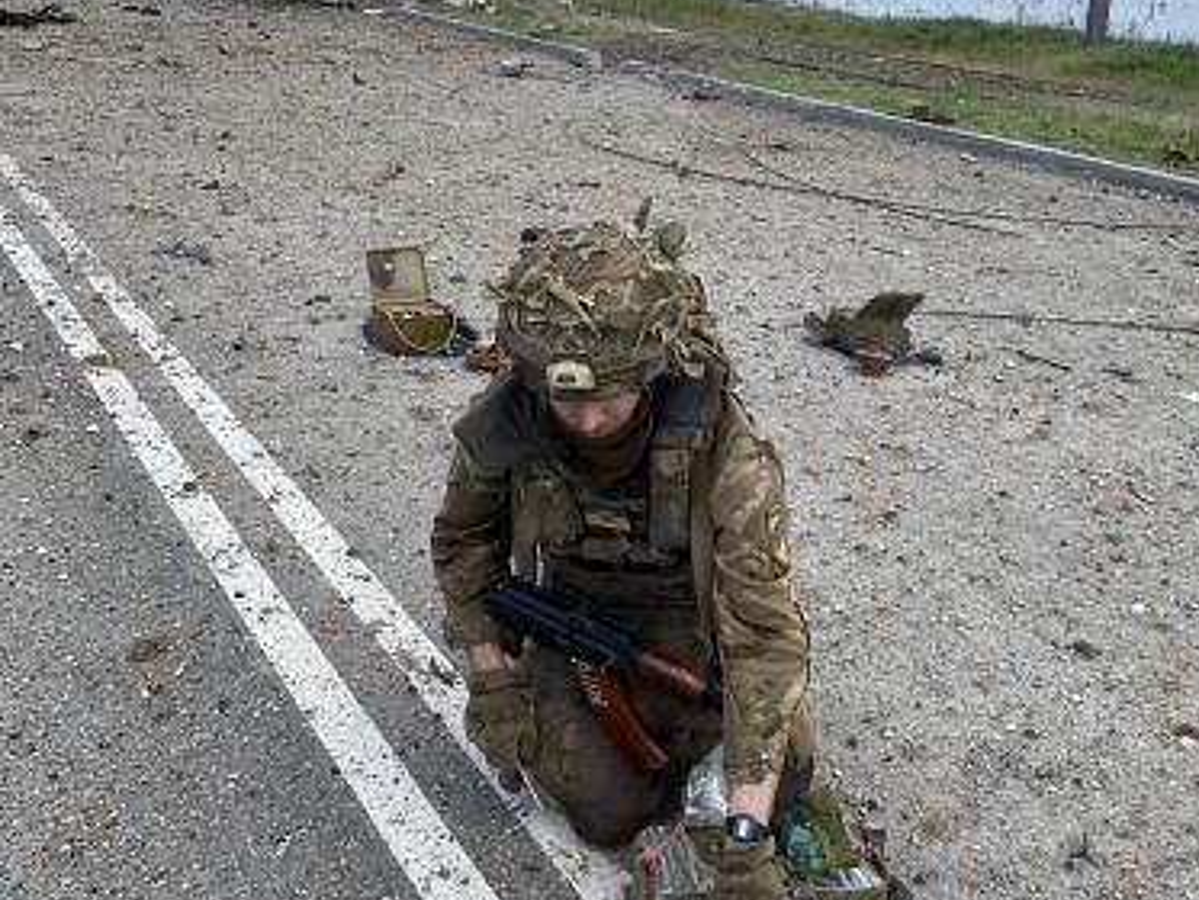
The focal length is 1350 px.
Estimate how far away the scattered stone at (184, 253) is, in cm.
682.8
